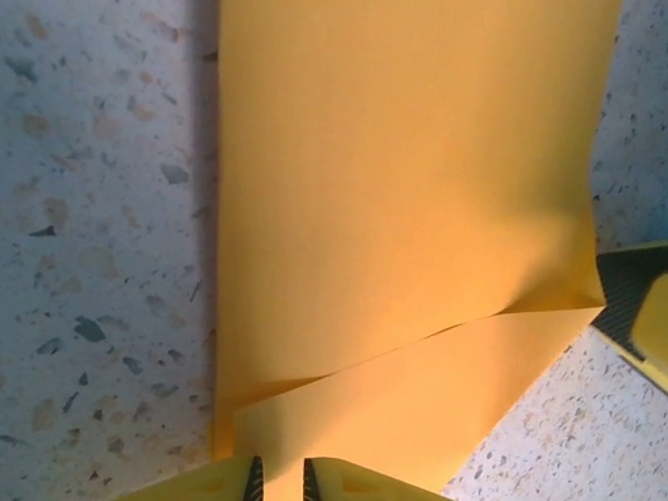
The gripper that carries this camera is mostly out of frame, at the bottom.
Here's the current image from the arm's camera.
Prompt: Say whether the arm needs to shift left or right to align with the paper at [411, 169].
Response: From what I can see, right.

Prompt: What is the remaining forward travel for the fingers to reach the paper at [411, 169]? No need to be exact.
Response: Close to 3 cm.

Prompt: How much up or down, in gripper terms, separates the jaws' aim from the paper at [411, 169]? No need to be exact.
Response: Should be 5 cm up.

